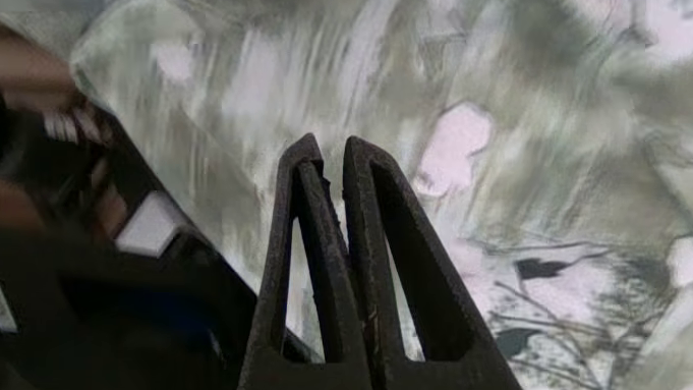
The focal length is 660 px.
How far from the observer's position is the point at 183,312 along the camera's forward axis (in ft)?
1.54

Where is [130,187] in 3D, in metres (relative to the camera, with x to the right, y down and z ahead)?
(-0.213, -0.007, 0.633)

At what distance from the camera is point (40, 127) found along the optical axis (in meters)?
0.61

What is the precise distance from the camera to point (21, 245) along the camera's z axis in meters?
0.38

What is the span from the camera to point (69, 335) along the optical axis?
342mm

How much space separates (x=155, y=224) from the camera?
58.9cm

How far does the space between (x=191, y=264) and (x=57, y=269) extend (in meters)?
0.14

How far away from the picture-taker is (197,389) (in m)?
0.38

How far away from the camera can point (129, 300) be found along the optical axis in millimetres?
432

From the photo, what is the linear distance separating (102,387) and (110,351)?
2.8cm

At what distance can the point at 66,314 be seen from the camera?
353 millimetres

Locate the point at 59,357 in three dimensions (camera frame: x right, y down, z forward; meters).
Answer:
(-0.147, 0.084, 0.326)

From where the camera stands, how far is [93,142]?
0.65 m

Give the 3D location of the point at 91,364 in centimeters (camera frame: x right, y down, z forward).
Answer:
(-13.5, 8.9, 33.7)
